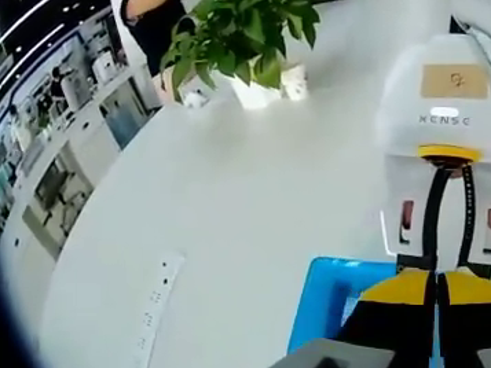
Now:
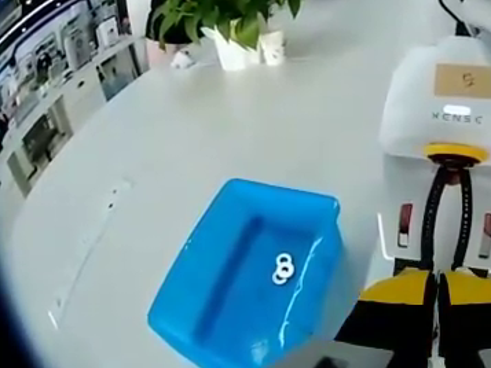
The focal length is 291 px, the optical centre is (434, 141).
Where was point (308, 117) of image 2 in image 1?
[357, 160]
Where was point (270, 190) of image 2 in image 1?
[362, 260]
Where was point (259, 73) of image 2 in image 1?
[282, 108]
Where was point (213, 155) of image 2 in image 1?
[269, 214]
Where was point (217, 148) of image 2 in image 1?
[270, 205]
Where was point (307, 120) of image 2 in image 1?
[356, 164]
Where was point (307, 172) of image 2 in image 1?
[376, 223]
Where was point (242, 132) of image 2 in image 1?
[291, 184]
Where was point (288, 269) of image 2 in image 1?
hidden
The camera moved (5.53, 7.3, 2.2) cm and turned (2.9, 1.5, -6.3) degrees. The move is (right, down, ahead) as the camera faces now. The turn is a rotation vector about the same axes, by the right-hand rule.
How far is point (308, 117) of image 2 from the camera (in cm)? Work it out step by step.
Match in image 1: (357, 160)
Lens distortion: too large to triangulate
Depth by eye ≈ 40.5 cm
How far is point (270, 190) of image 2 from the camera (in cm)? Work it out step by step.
Match in image 1: (362, 260)
Lens distortion: too large to triangulate
Depth by eye ≈ 21.9 cm
